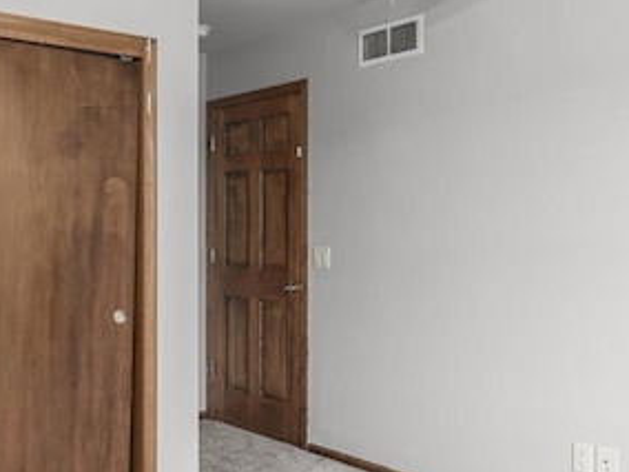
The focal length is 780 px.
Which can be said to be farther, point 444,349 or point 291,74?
point 291,74

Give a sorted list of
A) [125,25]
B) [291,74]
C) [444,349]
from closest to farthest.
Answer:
[125,25] → [444,349] → [291,74]

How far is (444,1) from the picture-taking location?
12.2ft

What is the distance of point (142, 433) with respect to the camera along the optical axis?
3264 millimetres

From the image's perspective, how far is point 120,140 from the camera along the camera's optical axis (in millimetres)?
3198

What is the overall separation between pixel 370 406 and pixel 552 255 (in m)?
1.24

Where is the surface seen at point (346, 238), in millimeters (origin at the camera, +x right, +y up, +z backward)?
(153, -8, -4182)

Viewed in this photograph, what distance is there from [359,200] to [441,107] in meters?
0.66

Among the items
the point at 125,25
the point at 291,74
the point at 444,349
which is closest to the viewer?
the point at 125,25

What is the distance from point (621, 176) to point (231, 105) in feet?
7.88

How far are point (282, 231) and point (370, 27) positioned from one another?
48.8 inches

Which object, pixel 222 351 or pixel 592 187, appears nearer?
pixel 592 187

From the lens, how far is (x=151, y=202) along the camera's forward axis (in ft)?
10.7

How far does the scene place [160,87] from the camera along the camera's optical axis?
331cm

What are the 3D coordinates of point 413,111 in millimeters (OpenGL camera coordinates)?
(459, 603, -3861)

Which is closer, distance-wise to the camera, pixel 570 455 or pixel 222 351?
pixel 570 455

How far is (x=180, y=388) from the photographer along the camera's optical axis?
3.41 m

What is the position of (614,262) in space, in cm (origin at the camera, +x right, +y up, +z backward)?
(112, -10, -320)

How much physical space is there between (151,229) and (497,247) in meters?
1.50

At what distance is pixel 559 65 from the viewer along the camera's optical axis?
10.9 ft

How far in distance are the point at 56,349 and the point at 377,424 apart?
174cm

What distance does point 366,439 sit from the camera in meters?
4.08

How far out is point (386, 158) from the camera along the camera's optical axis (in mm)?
3979
